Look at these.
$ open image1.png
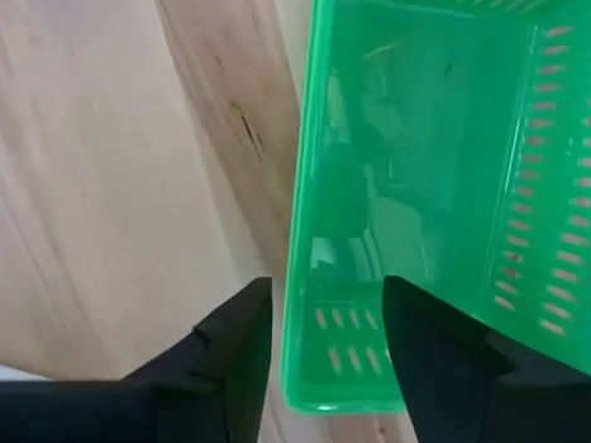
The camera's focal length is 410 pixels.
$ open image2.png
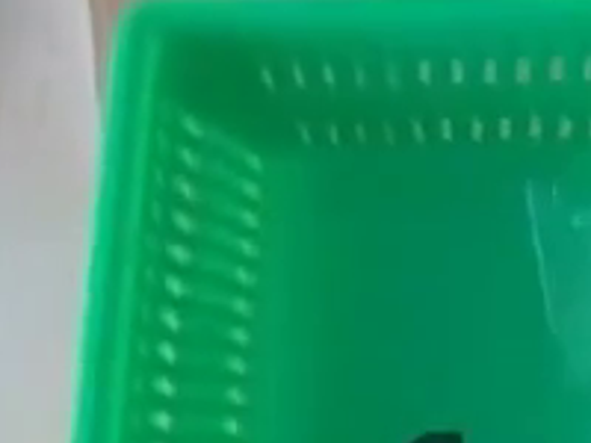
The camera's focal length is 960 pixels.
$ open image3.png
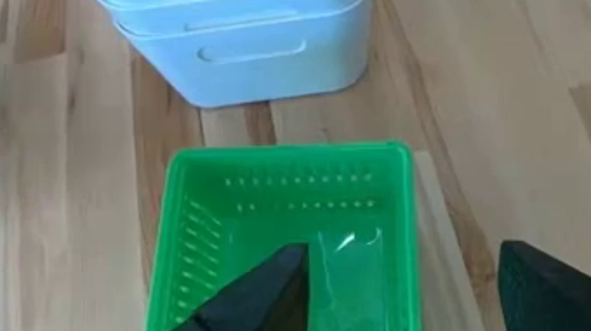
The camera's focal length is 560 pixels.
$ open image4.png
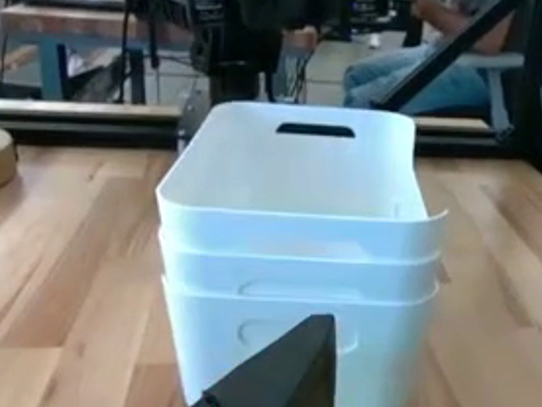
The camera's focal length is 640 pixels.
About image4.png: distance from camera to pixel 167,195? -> 321 mm
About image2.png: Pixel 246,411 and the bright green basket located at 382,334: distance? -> 37 mm
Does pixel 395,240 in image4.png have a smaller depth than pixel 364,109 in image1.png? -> no
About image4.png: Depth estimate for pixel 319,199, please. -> 481 mm
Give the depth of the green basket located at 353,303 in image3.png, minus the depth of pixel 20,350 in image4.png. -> -109 mm
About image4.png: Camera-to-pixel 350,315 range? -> 300 mm
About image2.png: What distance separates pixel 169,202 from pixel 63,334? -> 82 mm
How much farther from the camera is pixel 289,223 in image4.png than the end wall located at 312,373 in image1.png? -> 142 mm
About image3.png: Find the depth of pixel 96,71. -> 393 mm
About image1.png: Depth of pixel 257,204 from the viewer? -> 173 mm
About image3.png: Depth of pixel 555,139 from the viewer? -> 316 mm
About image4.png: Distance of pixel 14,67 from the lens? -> 2968 mm
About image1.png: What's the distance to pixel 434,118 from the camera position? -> 173 mm
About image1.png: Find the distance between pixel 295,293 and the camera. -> 121 mm
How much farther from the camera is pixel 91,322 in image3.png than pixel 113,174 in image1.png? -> 157 mm
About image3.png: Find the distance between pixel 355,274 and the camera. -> 299 mm
